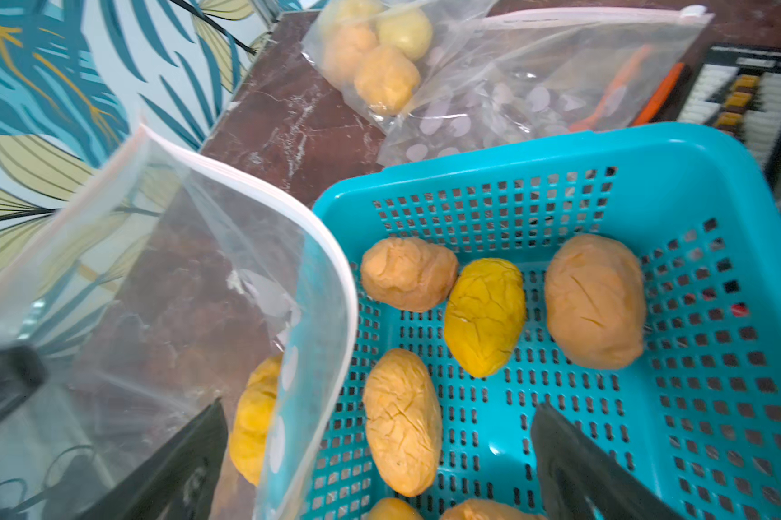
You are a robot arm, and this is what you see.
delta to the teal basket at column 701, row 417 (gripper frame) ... Right by 0.180 m, down by 0.068 m, forward by 0.050 m.
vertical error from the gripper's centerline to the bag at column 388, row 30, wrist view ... Up by 0.143 m.
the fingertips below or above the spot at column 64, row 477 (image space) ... Above.
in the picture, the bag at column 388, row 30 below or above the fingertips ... Above.
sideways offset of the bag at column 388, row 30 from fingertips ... Right by 0.011 m.
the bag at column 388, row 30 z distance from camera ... 0.379 m.
